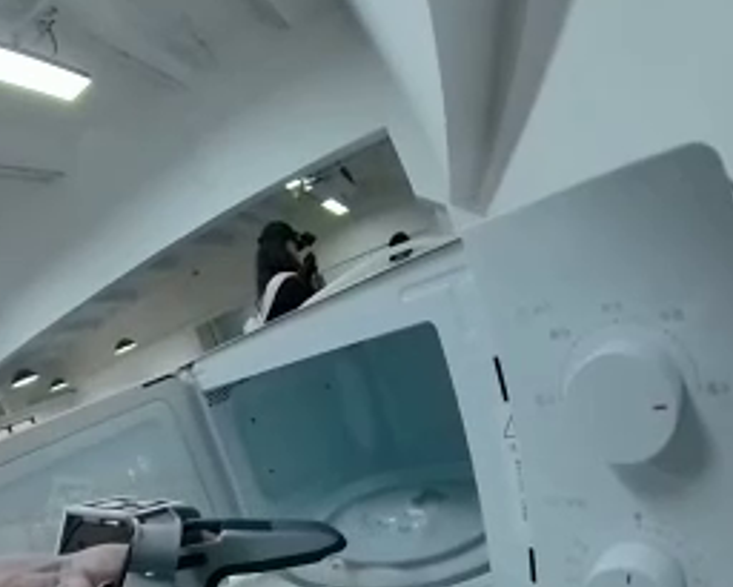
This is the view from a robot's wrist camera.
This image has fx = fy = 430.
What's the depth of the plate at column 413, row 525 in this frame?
~0.390 metres
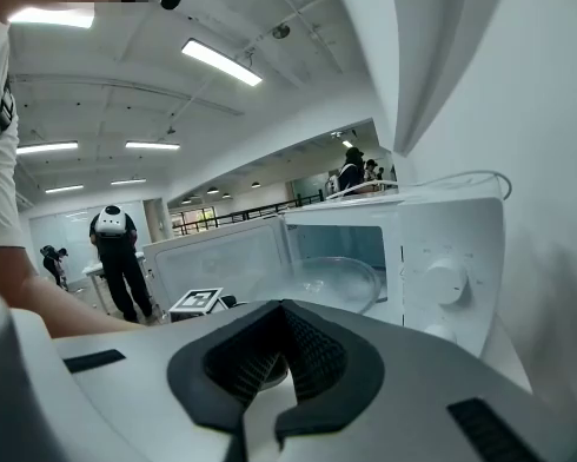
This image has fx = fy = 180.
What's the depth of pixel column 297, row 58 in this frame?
~2.078 metres
